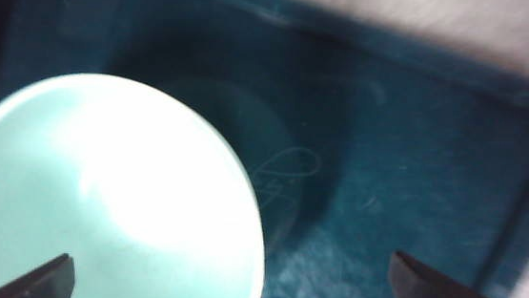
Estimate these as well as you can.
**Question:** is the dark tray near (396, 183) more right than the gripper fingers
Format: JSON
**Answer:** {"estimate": true}

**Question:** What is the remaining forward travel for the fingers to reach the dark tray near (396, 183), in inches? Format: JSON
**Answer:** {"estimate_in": 2.3}

